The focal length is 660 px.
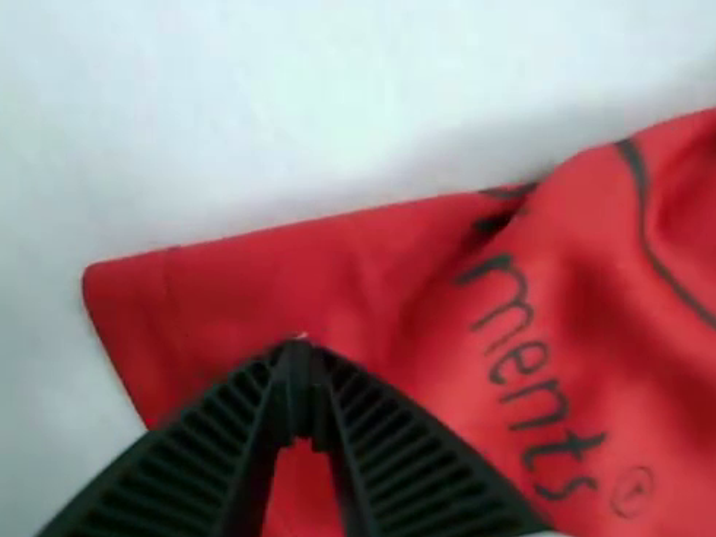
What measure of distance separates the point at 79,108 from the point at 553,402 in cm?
11.2

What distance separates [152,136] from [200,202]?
0.050ft

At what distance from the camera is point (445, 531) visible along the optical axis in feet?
0.278

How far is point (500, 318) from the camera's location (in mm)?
136

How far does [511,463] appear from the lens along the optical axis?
14.8 cm

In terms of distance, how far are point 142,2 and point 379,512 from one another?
92mm

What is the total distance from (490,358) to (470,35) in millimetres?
63

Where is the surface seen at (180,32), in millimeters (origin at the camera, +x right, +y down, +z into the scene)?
(-32, -42, 116)

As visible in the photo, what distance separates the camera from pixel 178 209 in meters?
0.129

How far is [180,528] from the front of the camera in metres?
0.084

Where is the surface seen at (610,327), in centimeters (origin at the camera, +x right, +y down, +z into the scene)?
(5.2, 1.2, 14.0)

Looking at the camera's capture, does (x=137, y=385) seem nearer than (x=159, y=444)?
No

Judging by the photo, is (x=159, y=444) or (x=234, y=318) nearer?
(x=159, y=444)

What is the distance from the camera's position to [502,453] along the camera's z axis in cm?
14.7

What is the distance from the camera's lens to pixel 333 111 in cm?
12.5

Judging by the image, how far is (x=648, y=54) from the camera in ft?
0.419

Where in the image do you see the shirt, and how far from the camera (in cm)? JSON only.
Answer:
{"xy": [534, 355], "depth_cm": 14.0}
